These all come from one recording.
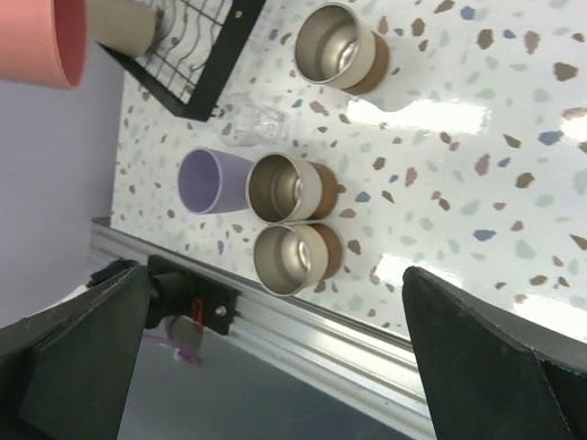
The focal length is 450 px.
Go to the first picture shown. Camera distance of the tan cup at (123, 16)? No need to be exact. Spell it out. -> Six hundred fifty millimetres
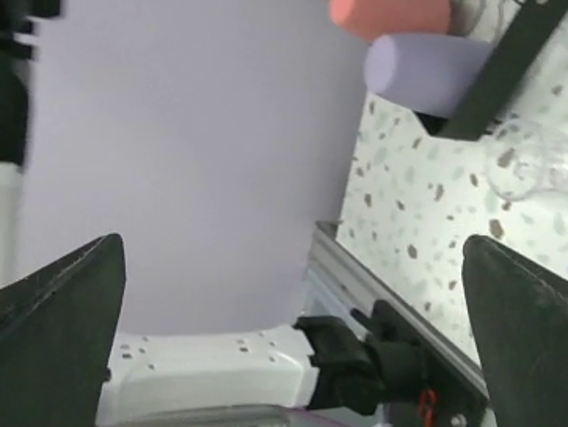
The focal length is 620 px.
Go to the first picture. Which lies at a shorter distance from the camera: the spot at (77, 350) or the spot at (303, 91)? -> The spot at (77, 350)
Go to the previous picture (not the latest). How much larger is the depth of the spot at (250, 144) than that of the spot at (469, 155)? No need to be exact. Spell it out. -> One hundred sixty-eight millimetres
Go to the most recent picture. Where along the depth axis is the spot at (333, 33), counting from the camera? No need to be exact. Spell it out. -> Eight hundred seven millimetres
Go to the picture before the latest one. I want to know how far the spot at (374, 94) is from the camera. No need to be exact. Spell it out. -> Four hundred ninety-eight millimetres
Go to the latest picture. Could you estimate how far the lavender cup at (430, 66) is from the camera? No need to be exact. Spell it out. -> Five hundred eighteen millimetres
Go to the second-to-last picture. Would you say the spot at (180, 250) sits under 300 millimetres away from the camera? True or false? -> False
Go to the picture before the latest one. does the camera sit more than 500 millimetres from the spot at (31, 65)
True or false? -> False
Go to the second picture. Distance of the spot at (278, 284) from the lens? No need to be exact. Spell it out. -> Nine hundred twenty-four millimetres
